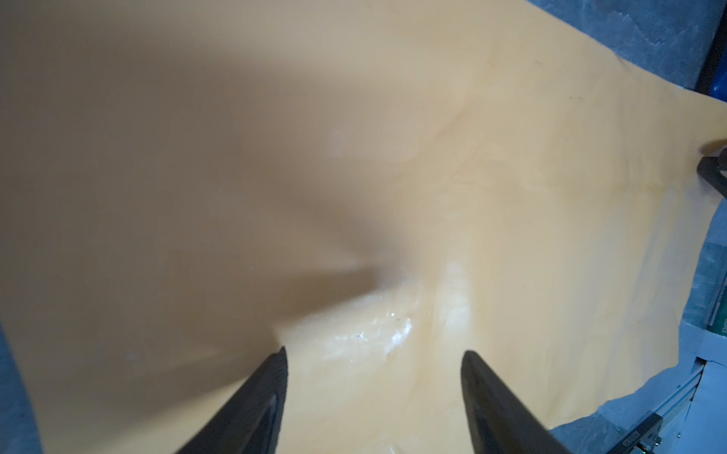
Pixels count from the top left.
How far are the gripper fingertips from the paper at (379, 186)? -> 6.6cm
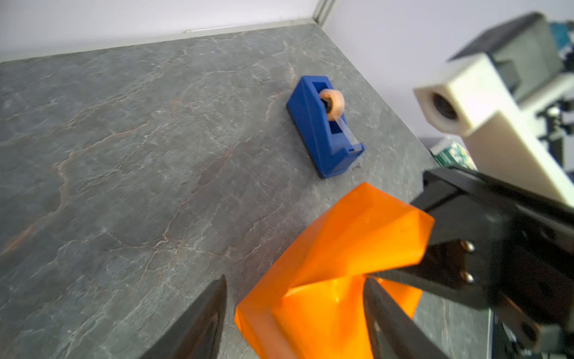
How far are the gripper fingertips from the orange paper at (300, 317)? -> 3.1cm
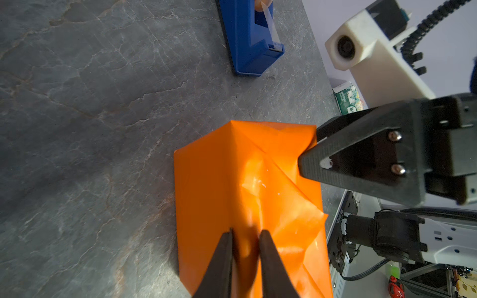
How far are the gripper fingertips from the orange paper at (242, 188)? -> 3.0cm
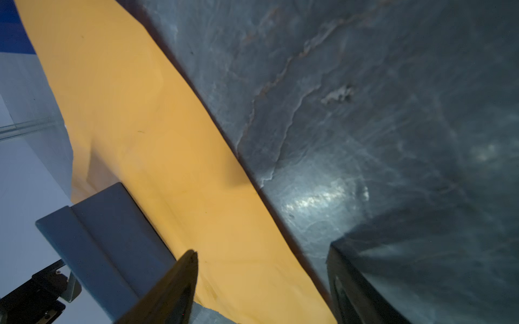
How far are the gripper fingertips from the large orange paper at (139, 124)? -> 12.7cm
